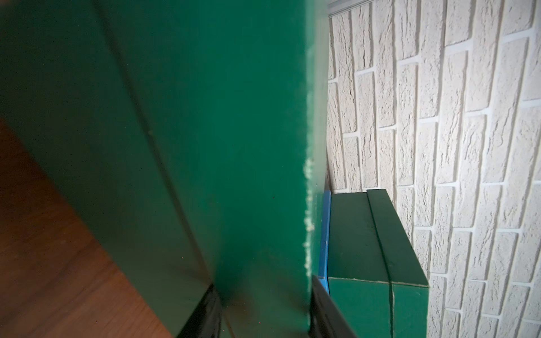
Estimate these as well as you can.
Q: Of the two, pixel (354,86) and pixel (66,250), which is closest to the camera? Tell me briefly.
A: Pixel (66,250) sits closer.
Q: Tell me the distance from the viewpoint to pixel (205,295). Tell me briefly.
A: About 3.1 in from the camera.
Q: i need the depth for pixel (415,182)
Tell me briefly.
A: 21.7 in.
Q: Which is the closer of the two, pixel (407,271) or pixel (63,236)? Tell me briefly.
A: Looks like pixel (63,236).
